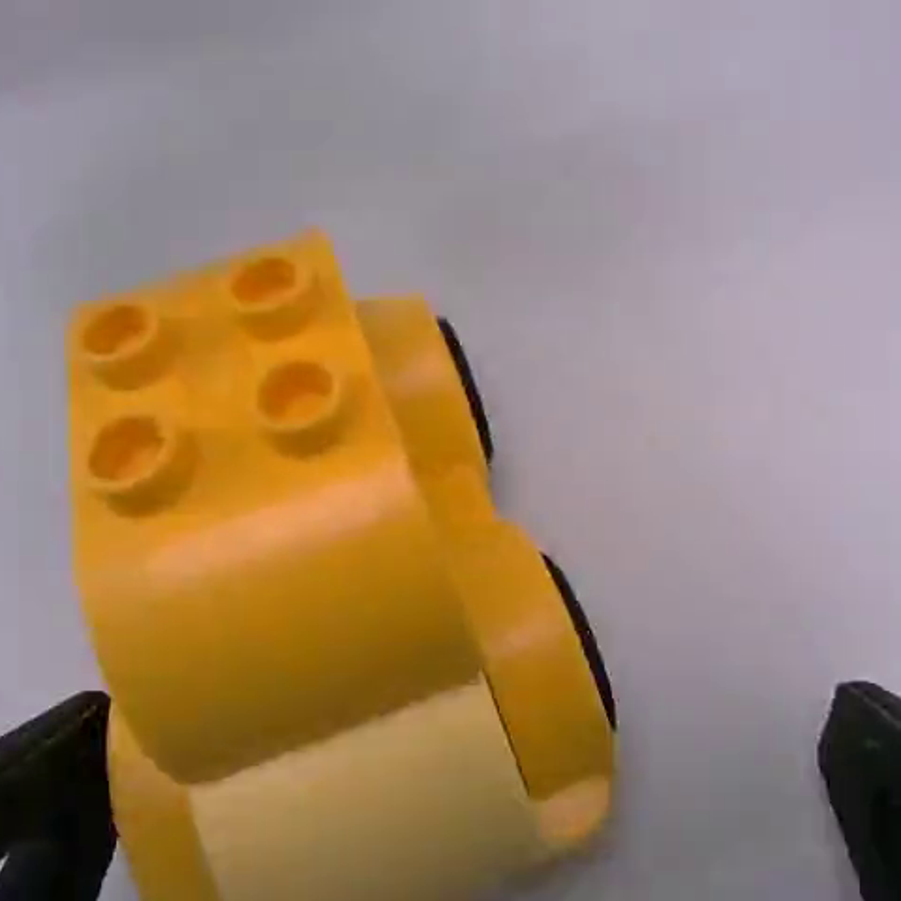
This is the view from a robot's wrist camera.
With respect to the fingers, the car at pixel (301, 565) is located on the left.
